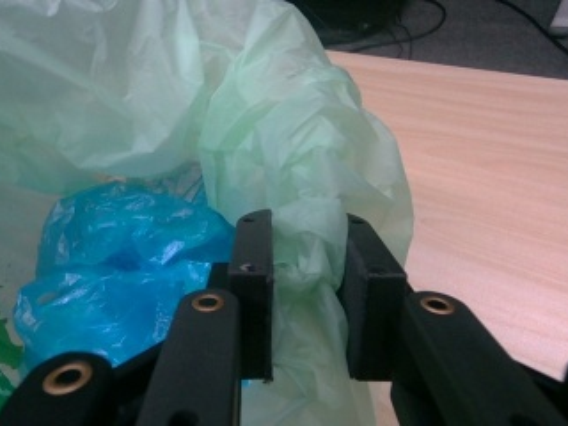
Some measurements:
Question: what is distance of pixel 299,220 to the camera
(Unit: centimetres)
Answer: around 9.0 centimetres

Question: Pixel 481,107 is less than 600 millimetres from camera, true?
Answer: yes

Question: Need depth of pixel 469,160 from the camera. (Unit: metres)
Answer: around 0.308 metres

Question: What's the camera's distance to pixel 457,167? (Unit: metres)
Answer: around 0.306 metres

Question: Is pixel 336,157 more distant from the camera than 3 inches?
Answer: yes

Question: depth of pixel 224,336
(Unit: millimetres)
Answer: around 60 millimetres

